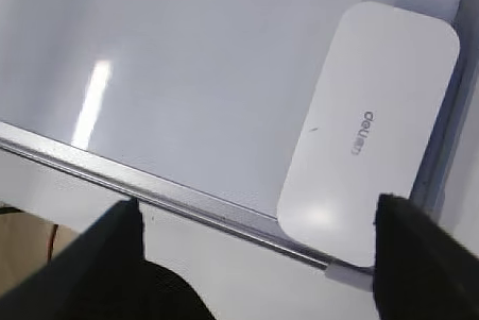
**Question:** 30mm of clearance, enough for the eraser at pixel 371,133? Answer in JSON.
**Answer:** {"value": false}

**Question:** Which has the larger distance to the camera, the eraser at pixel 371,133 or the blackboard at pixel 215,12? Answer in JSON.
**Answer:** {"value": "blackboard"}

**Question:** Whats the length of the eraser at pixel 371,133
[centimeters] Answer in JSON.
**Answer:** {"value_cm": 12.7}

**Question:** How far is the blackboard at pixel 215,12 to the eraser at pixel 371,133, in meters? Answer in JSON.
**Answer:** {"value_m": 0.127}

